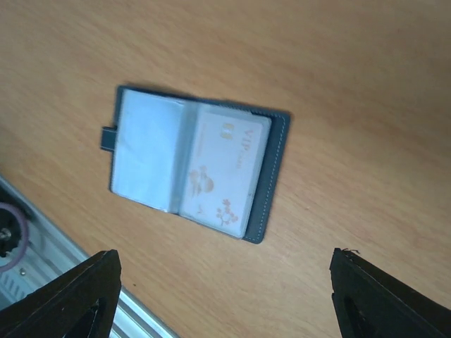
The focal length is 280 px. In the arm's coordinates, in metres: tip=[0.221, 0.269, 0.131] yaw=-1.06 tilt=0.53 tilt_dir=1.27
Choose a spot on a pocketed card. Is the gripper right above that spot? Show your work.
Pocketed card: at (230, 137)
Where the gripper would land: (287, 199)
Offset right in the picture ≈ -0.042 m
Offset up in the picture ≈ 0.048 m
Picture right, in the arm's axes = (cos(yaw), sin(yaw)) = (cos(-1.06), sin(-1.06)) = (0.489, -0.872)
Picture up, in the arm's axes = (-sin(yaw), cos(yaw)) = (0.872, 0.489)
Move = offset right * picture right + offset up * picture up = -0.042 * (0.489, -0.872) + 0.048 * (0.872, 0.489) = (0.021, 0.060) m
New position = tip + move = (0.221, 0.269) + (0.021, 0.060) = (0.242, 0.329) m
Distance to move = sqrt(0.021^2 + 0.060^2) = 0.064 m
Lined up (within 0.02 m)? 0.064 >= 0.02, so no
